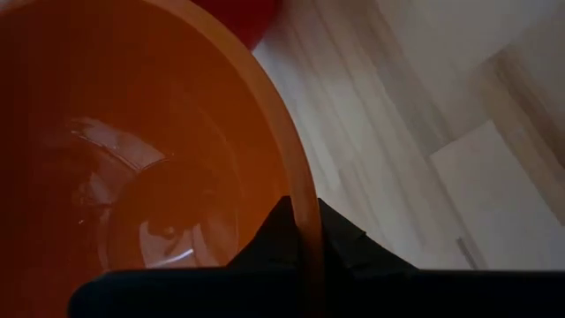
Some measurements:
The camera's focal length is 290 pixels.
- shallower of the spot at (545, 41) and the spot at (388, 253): spot at (388, 253)
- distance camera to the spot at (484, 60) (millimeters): 143
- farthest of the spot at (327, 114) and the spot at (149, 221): spot at (327, 114)
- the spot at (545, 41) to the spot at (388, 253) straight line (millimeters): 126
